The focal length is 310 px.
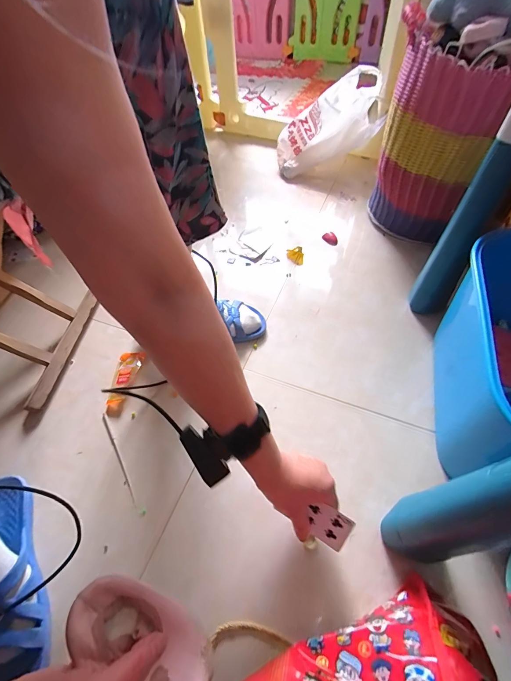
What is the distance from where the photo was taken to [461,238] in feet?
1.867

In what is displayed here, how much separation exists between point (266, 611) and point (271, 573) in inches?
1.58

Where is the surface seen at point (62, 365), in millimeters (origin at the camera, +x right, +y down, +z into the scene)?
(-375, 48, 600)

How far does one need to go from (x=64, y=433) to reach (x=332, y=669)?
491 mm

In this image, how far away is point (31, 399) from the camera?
21.50 inches

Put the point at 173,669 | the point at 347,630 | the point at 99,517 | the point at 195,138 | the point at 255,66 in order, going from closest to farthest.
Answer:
the point at 173,669, the point at 347,630, the point at 195,138, the point at 99,517, the point at 255,66

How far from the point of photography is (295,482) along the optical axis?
353mm

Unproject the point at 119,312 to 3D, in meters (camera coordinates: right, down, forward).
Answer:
(-0.116, -0.024, 0.262)

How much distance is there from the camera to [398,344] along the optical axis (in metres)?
0.624

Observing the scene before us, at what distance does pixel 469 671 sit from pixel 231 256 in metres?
0.762

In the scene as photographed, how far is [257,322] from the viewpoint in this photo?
631mm

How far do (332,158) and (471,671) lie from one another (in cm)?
112.6

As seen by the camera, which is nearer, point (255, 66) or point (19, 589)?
point (19, 589)

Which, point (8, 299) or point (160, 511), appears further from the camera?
point (8, 299)

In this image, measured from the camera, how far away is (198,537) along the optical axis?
1.457ft

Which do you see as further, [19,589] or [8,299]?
[8,299]

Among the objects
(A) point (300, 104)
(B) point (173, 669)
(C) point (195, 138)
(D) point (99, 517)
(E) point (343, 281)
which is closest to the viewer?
(B) point (173, 669)

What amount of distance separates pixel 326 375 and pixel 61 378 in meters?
0.511

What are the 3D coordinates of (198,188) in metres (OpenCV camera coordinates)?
(-0.076, -0.204, 0.415)

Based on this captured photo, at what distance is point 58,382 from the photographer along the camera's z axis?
593 mm

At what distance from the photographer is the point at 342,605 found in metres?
0.390

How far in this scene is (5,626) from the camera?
35.7cm

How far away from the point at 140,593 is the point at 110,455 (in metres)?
0.257
